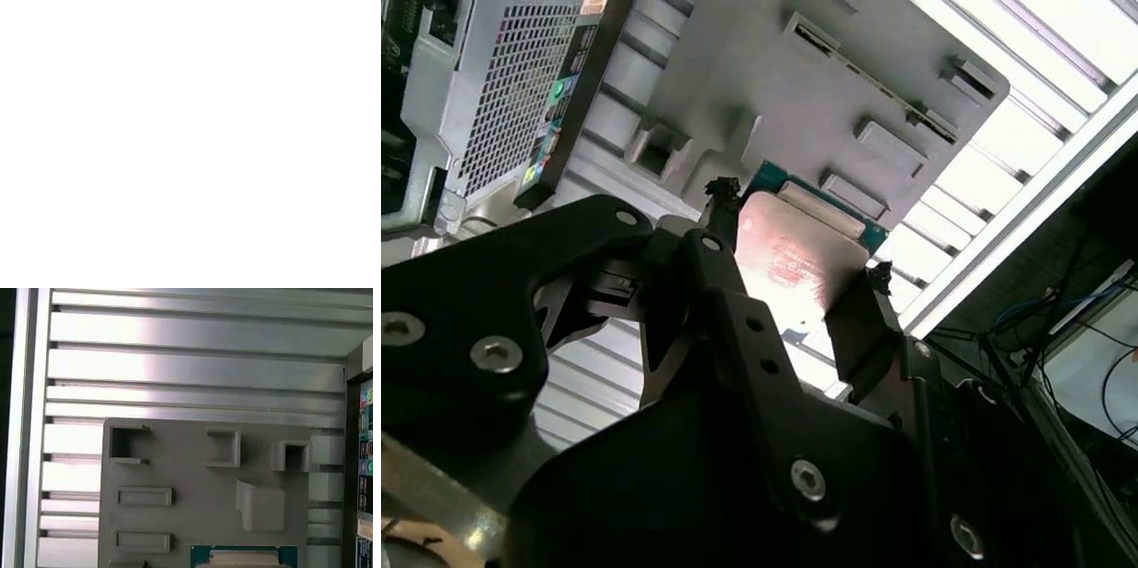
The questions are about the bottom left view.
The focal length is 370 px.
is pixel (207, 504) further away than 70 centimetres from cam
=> nope
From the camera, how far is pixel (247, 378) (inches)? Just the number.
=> 16
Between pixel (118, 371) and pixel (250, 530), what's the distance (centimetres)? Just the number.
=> 24
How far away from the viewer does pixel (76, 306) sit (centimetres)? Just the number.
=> 41
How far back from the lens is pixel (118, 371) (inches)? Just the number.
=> 16
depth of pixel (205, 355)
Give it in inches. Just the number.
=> 16
